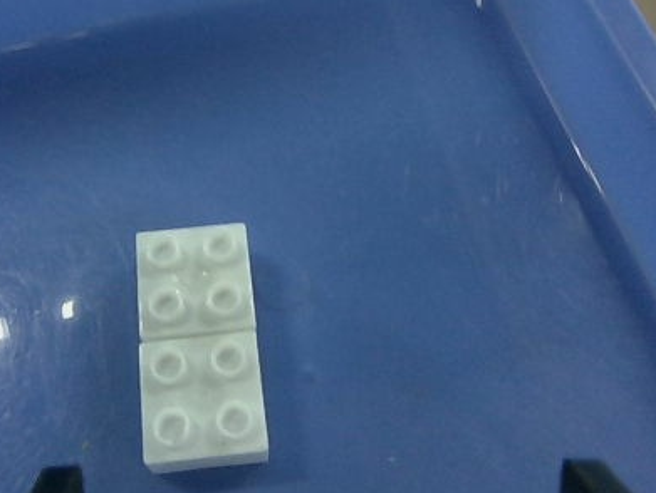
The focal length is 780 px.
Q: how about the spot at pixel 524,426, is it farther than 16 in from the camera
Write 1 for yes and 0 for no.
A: 0
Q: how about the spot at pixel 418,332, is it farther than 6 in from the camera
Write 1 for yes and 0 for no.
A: 1
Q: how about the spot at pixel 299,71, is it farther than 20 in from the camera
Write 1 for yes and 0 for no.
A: 0
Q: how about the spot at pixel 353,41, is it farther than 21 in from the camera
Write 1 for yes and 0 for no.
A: 0
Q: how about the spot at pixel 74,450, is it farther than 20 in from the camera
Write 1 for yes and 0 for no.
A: 0
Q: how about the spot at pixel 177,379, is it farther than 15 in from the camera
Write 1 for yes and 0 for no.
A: 0
